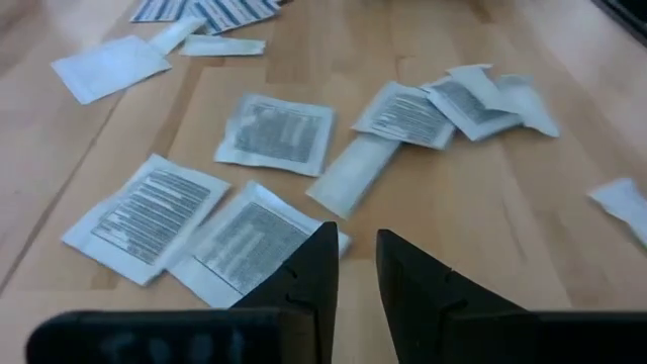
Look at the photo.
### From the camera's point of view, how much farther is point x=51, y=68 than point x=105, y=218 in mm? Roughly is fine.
76

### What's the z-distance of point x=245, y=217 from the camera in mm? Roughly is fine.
144

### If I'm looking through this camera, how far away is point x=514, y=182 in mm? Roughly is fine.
158

